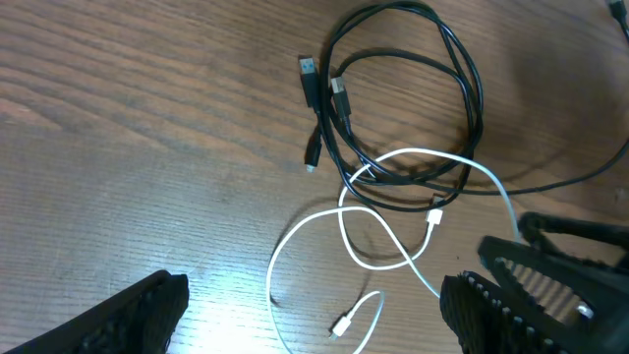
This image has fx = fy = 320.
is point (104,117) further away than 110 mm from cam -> Yes.
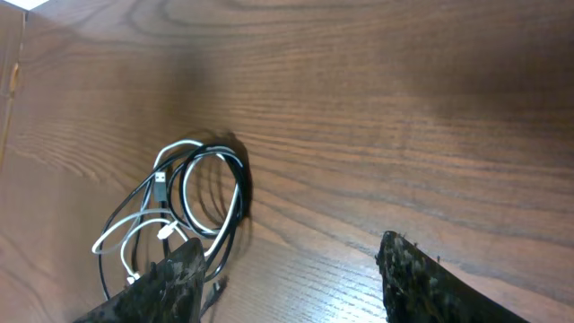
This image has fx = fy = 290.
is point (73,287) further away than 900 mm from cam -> No.
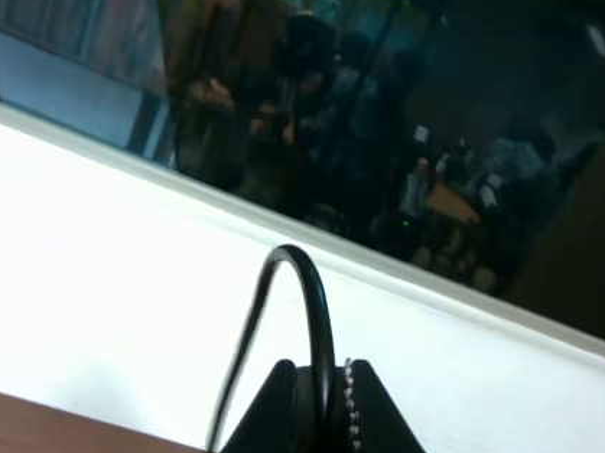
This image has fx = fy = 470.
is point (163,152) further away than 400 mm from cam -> Yes.
